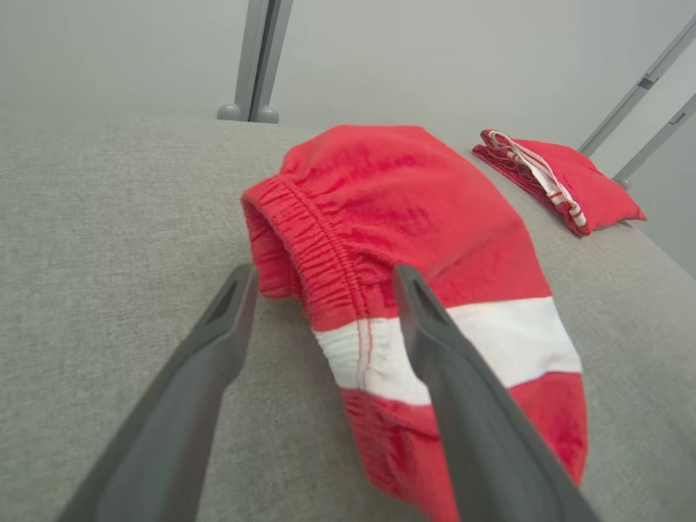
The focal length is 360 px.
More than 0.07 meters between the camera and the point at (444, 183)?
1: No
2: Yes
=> 2
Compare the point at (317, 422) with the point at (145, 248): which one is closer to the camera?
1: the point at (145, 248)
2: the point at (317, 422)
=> 2
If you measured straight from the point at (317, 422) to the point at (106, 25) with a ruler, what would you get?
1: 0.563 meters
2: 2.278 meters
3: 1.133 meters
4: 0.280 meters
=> 1
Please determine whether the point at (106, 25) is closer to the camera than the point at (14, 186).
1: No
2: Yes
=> 1
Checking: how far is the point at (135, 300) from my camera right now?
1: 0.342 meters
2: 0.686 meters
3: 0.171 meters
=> 3
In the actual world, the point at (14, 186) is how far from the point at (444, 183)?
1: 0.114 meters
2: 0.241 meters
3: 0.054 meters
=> 2
